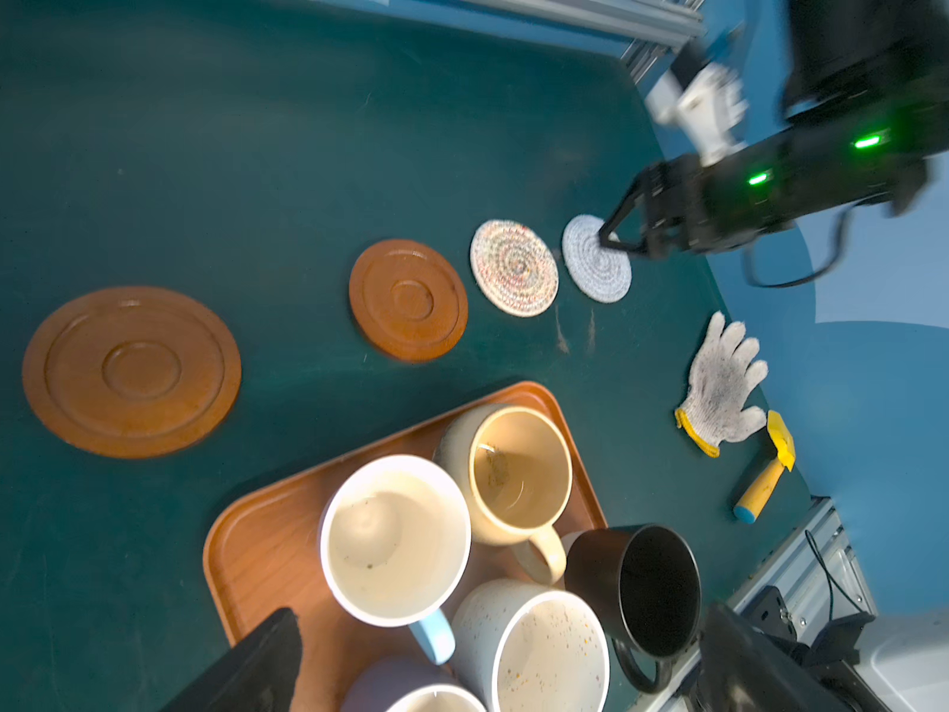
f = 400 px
<question>Does the light blue ceramic mug at column 397, row 520 lie on the left-hand or right-hand side of the gripper?</question>
<answer>Hmm, left.</answer>
<question>Does the brown wooden coaster at column 133, row 362 lie on the left-hand or right-hand side of the gripper?</question>
<answer>Hmm, left.</answer>
<question>Does the tray at column 259, row 555 lie on the left-hand or right-hand side of the gripper?</question>
<answer>Hmm, left.</answer>
<question>Question for the scene: gripper goes 40cm ahead in its facing direction — is the brown wooden coaster at column 133, row 362 still beyond it? (Y/N)</question>
<answer>N</answer>
<question>What is the depth value of the tray at column 259, row 555?</question>
<answer>The depth is 27.0cm.</answer>
<question>Along the approach vector, what's the offset from the TCP to the light blue ceramic mug at column 397, row 520?</question>
<answer>Estimated 16.9cm.</answer>
